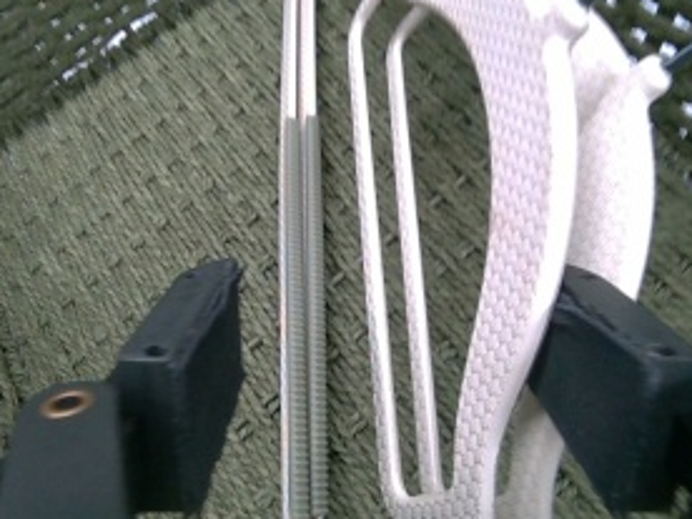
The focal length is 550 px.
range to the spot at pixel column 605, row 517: 163 mm.
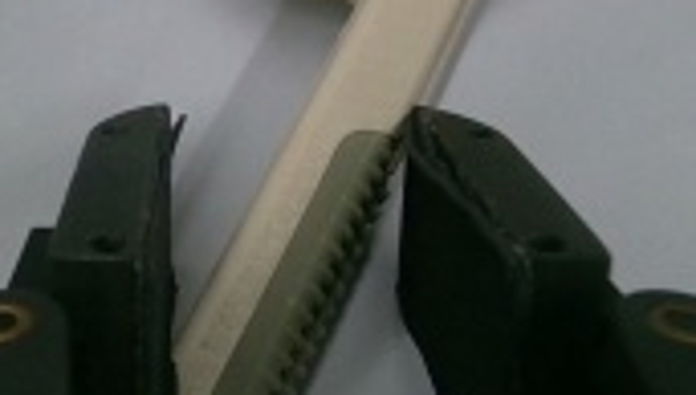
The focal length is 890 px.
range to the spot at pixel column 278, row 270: 100 mm.
